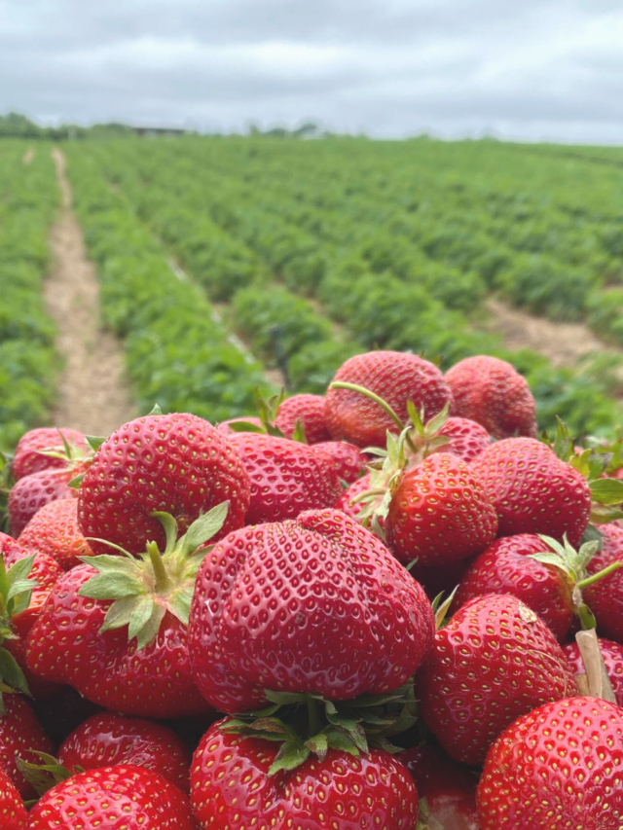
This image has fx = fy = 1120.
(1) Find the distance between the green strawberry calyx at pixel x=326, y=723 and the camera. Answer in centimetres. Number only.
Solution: 22.4
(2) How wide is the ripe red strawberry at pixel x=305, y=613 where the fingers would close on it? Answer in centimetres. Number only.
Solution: 4.7
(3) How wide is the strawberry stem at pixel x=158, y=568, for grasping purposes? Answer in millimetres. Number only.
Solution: 2
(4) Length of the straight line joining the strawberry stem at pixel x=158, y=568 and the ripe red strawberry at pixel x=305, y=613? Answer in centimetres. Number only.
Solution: 3.8
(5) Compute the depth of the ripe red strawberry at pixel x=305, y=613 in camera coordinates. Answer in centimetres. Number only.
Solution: 21.6
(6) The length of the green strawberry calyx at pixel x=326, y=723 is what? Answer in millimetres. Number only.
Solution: 38
